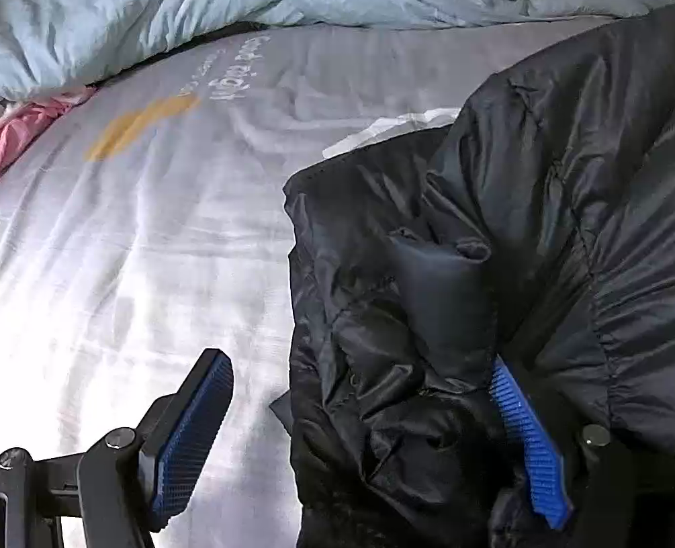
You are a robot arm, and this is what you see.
### Pick the nearer of the spot at (62, 282) and the spot at (345, 287).
spot at (345, 287)

### depth of the pale bed sheet at (82, 268)
Report lengths in centimeters. Leave out the unit.
21.9

### distance camera the spot at (170, 432)
Report lengths in centimeters. Leave out the unit.
7.7

### Please compare the spot at (424, 234) and the spot at (66, 176) and say which is nearer to the camera.
spot at (424, 234)

